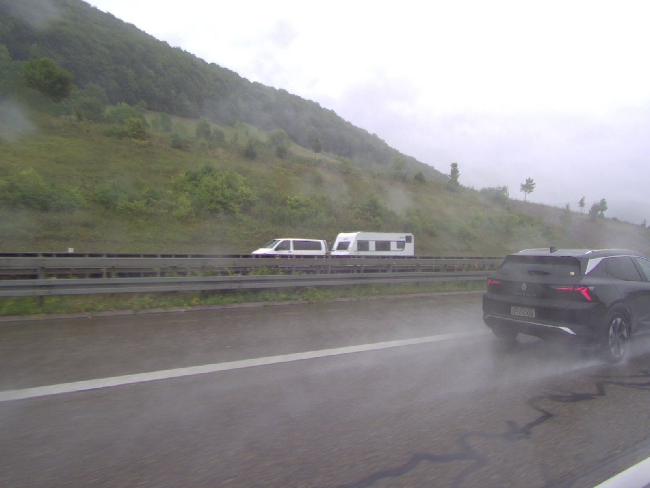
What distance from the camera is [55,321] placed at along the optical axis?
8.04 metres

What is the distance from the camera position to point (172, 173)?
4248 cm

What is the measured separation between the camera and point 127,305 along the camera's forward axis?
343 inches

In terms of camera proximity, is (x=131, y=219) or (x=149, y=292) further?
(x=131, y=219)

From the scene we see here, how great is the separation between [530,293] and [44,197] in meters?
34.3

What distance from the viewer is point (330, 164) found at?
64.4 m

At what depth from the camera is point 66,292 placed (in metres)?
8.35

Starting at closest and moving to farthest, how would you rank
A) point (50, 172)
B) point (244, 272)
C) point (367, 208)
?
1. point (244, 272)
2. point (50, 172)
3. point (367, 208)

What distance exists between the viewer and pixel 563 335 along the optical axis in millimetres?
4626

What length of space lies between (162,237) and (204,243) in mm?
3201

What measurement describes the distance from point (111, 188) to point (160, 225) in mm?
6065

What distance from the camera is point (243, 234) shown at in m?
34.6

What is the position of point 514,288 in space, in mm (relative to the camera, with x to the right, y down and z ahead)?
(2177, 489, 4623)

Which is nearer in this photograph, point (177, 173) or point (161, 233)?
point (161, 233)

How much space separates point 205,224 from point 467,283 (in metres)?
31.8

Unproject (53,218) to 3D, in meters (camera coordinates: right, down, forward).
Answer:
(-19.10, -1.75, 27.86)

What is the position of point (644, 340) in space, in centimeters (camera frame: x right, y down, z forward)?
(466, 135, 588)

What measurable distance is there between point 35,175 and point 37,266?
28.2 meters

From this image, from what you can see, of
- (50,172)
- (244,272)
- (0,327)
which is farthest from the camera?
(50,172)

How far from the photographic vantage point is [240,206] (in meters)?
39.9

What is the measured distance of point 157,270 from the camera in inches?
425

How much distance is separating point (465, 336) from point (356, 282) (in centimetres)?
739

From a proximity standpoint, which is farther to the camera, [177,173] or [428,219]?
[428,219]
